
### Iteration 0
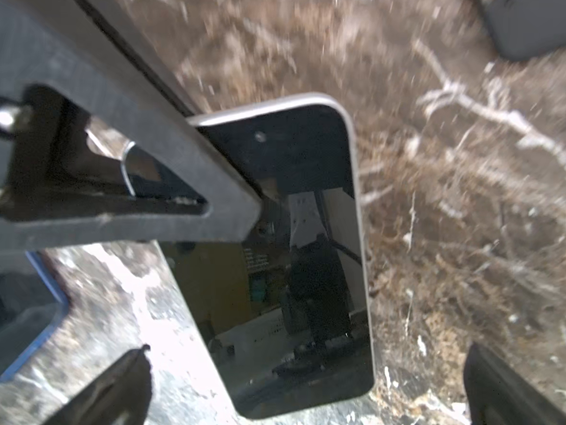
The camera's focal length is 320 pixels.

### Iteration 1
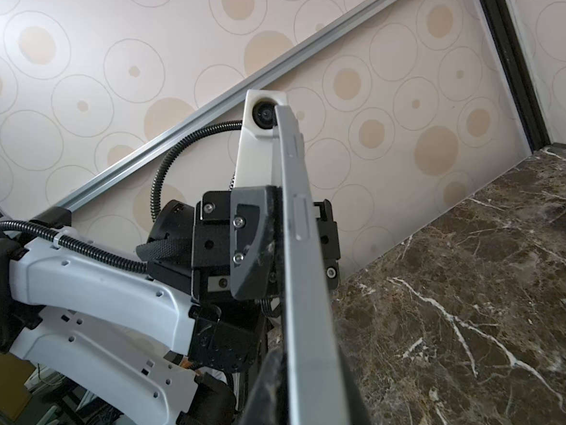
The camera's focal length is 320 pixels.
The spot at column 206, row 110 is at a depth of 0.598 m.
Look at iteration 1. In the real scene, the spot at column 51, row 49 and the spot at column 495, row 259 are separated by 0.821 m, point to point.

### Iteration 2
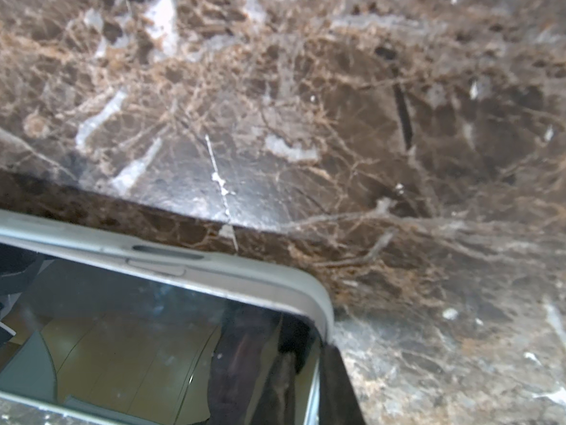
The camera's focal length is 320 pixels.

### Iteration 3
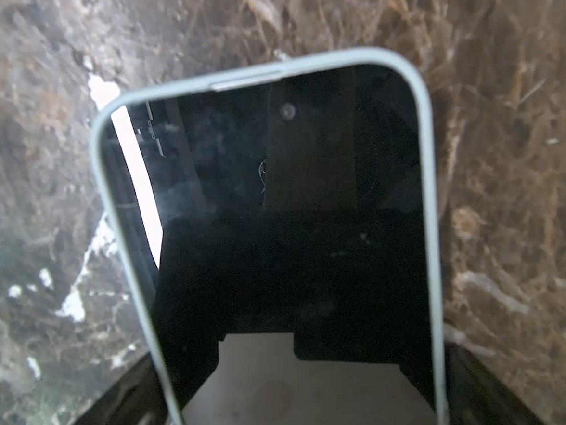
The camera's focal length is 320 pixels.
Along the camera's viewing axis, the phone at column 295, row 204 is 0.084 m out.
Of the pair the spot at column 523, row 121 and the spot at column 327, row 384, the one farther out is the spot at column 327, row 384.
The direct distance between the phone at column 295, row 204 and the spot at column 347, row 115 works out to 0.025 m.

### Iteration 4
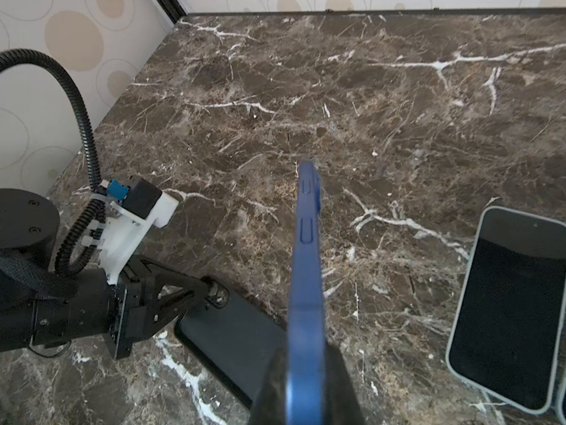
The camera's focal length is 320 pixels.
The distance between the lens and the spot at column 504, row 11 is 0.398 m.

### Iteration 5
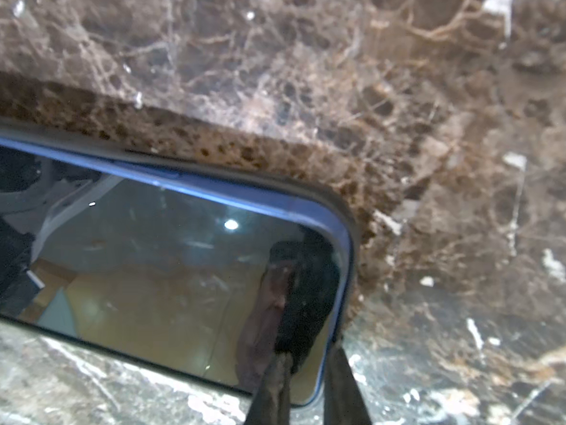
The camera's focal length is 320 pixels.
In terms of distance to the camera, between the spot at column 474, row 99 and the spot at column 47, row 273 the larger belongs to the spot at column 47, row 273.
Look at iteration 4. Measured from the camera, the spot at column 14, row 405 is 0.453 m away.
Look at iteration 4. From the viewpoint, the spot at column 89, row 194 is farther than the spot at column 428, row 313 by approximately 0.281 m.
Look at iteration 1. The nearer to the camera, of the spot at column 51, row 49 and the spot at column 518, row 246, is the spot at column 518, row 246.
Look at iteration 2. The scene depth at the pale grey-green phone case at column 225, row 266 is 0.099 m.
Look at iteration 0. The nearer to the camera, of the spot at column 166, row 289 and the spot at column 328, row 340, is the spot at column 328, row 340.
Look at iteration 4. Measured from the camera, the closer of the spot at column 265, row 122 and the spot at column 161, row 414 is the spot at column 161, row 414.
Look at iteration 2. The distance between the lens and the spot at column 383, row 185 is 0.089 m.
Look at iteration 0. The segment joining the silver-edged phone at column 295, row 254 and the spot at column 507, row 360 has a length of 0.160 m.
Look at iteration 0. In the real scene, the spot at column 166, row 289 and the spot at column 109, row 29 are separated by 0.173 m, point to point.
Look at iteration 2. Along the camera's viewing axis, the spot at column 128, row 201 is 0.107 m out.
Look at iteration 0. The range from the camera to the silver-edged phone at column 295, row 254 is 0.115 m.
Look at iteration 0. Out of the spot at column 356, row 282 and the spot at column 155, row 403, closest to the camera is the spot at column 356, row 282.
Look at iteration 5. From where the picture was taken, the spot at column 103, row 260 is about 0.103 m away.
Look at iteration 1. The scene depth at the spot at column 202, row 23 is 0.577 m.
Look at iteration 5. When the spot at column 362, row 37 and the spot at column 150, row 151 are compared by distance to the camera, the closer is the spot at column 362, row 37.
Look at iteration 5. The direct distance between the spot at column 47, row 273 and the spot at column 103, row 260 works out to 0.023 m.
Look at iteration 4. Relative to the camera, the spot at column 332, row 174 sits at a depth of 0.398 m.
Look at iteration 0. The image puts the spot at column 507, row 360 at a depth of 0.187 m.
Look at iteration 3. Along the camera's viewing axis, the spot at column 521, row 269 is 0.086 m out.
